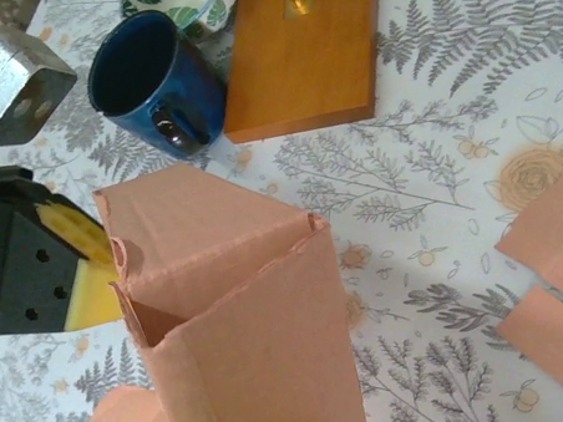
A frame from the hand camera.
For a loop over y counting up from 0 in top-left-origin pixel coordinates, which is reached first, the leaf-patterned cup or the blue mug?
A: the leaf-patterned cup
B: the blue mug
A
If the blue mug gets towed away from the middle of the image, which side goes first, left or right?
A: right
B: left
B
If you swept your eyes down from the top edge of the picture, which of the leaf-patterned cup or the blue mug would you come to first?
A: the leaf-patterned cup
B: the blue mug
A
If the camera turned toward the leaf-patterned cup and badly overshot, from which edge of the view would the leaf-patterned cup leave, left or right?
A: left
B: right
B
